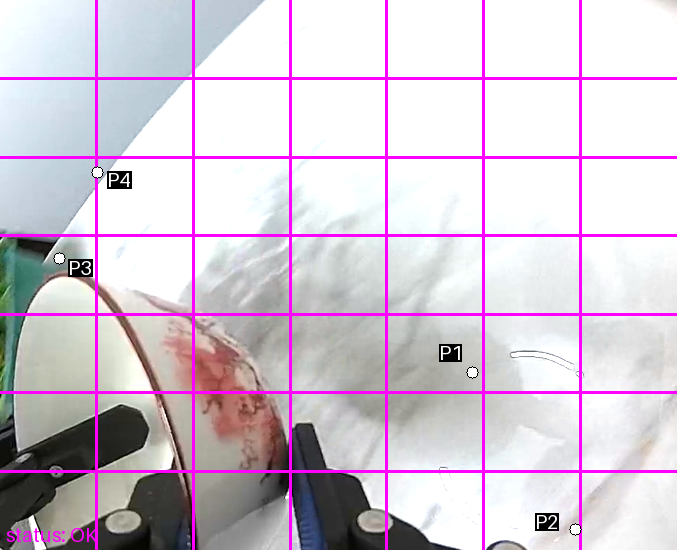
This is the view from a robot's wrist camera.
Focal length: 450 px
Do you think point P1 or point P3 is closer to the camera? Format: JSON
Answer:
{"answer": "point P1"}
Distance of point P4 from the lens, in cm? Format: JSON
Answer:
{"answer_cm": 96.1}
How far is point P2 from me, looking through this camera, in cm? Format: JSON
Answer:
{"answer_cm": 15.1}
